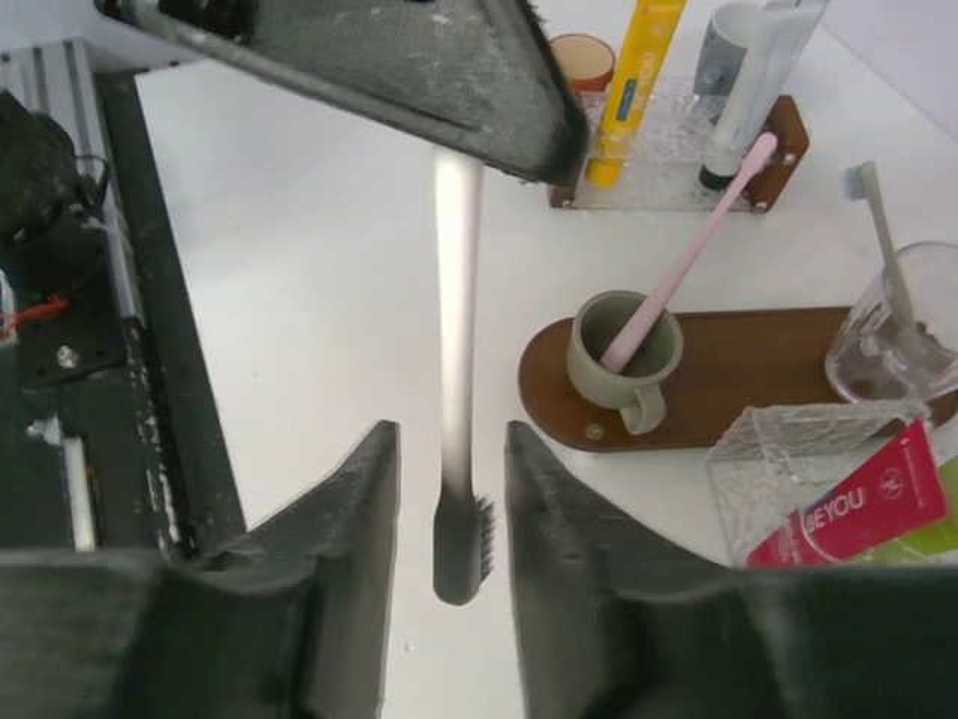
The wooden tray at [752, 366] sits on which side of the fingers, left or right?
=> For the wooden tray at [752, 366], it's right.
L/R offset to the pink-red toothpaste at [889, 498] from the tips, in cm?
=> Looks like 19.6 cm to the right.
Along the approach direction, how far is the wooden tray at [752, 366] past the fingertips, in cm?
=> Roughly 19.3 cm ahead of the tips.
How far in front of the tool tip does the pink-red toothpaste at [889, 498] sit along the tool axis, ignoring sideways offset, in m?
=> Around 0.052 m forward.
